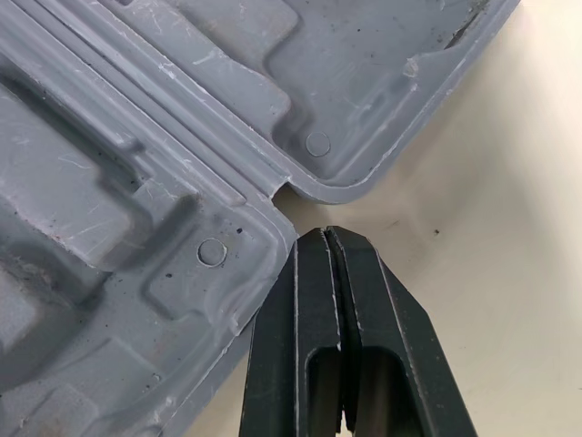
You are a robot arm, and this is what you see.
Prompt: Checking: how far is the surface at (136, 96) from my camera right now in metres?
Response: 0.094 m.

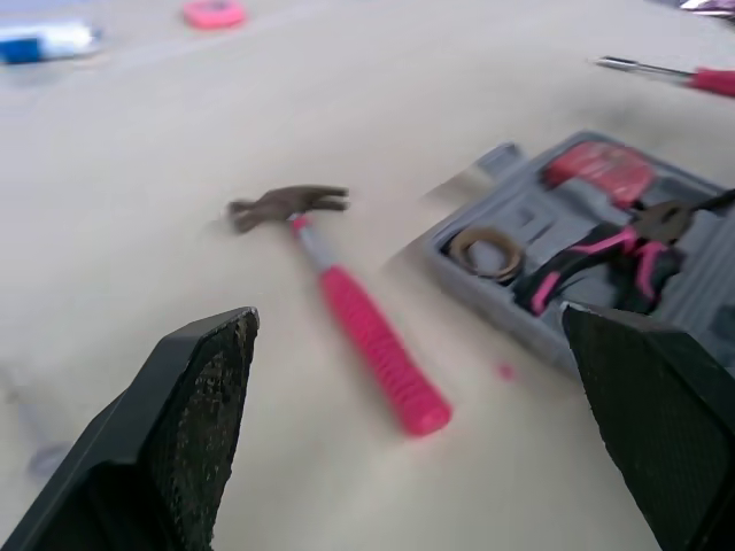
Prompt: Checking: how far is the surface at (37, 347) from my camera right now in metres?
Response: 0.219 m.

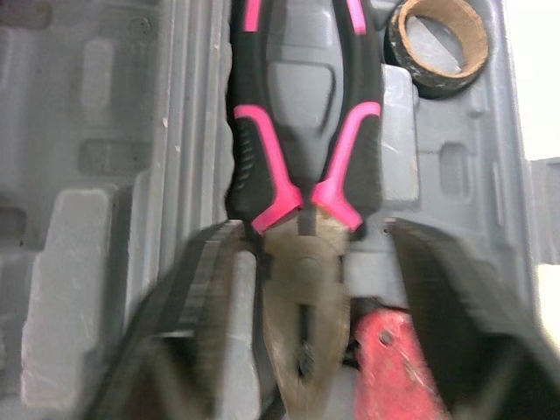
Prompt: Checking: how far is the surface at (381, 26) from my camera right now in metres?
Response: 0.141 m.

